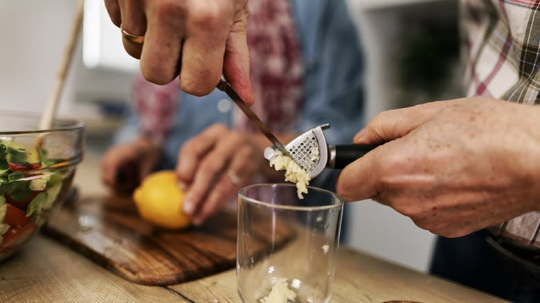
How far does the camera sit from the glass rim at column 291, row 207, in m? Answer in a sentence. From the viewpoint of this photo, the glass rim at column 291, row 207 is 0.350 meters away.
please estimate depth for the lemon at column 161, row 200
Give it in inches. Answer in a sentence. Relative to the camera, the lemon at column 161, row 200 sits at a depth of 21.2 inches.
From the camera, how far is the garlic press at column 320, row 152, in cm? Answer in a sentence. Looking through the camera, the garlic press at column 320, row 152 is about 39.2 centimeters away.
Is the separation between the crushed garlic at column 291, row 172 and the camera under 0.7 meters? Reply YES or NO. YES
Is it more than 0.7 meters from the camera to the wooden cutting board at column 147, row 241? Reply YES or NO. NO
